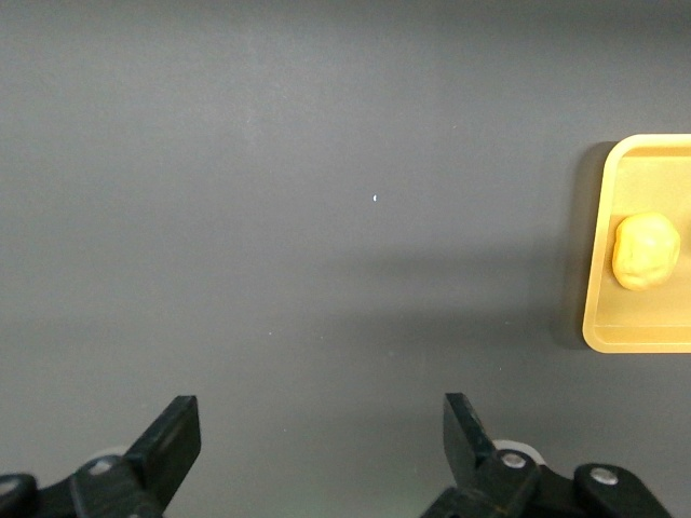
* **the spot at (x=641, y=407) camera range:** 0.570 m
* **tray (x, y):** (x=601, y=270)
